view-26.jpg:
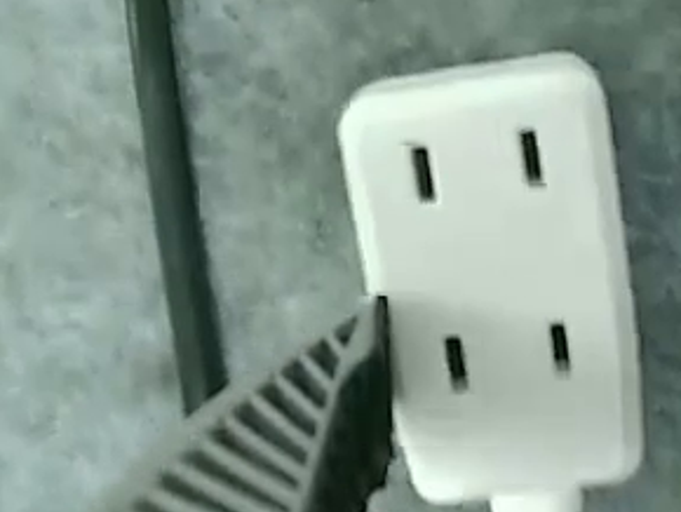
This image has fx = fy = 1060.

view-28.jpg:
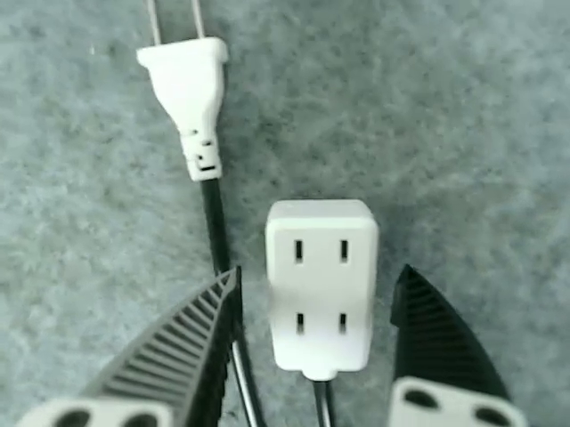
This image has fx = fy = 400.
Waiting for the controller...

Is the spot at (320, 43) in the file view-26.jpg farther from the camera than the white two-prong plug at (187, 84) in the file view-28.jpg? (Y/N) Y
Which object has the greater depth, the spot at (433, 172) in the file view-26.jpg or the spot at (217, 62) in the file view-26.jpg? the spot at (217, 62) in the file view-26.jpg
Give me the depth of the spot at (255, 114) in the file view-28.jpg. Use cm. 13 cm
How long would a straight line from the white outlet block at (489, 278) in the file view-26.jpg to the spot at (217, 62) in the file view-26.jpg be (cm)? 5 cm
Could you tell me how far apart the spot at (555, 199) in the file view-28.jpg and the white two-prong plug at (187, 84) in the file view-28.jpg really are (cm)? 12 cm
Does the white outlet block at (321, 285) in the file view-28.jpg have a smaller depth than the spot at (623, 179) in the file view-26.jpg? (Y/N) Y
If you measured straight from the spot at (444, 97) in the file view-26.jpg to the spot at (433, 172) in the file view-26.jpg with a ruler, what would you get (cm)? 1 cm
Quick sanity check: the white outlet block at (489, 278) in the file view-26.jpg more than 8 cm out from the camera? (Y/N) Y
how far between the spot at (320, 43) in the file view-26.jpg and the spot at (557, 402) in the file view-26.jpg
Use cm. 6 cm
